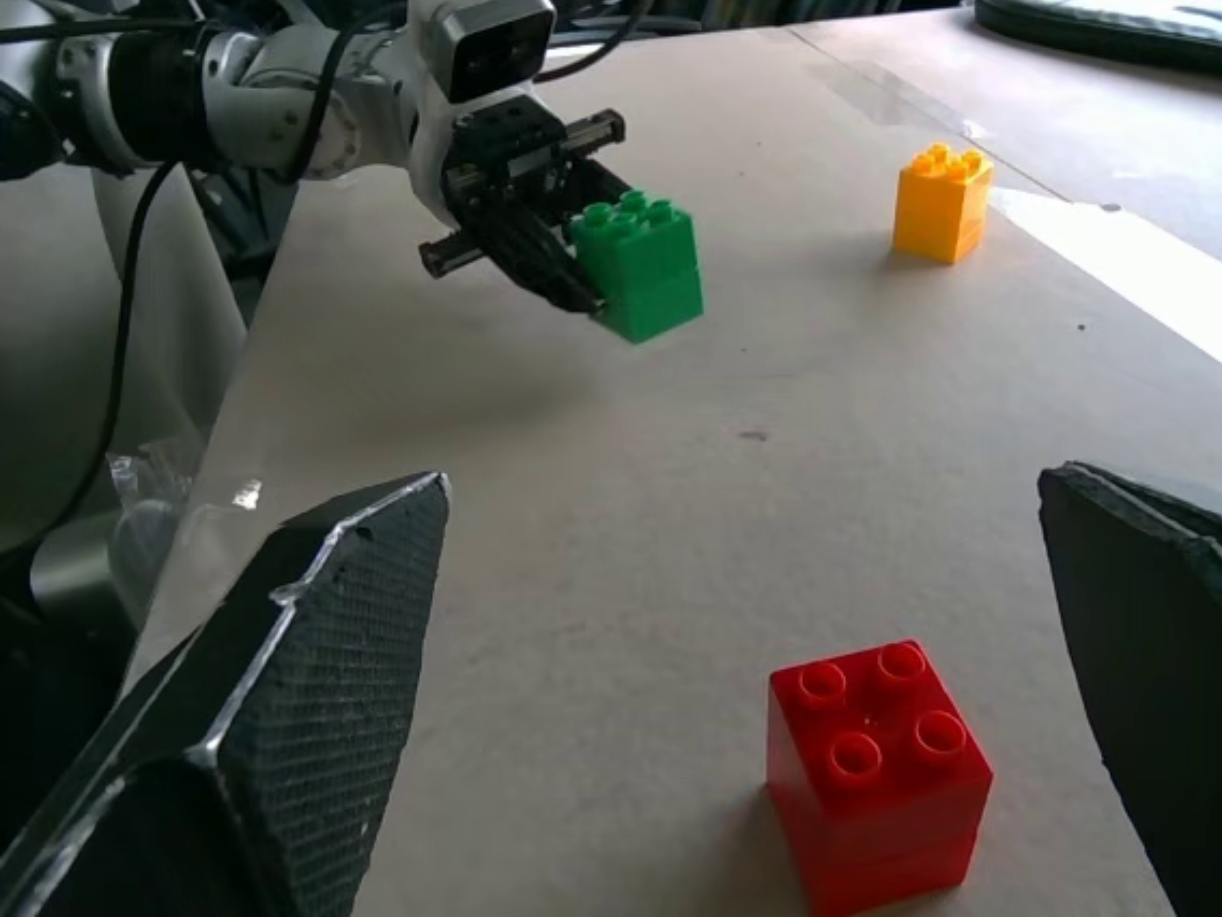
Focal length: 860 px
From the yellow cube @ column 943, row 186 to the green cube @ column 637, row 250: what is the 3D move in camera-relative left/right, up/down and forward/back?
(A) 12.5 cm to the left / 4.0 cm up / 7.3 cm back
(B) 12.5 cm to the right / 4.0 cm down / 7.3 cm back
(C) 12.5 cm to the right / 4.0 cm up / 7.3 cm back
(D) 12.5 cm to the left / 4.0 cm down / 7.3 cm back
D
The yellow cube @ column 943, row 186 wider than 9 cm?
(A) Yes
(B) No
B
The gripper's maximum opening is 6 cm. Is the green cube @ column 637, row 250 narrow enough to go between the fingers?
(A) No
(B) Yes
B
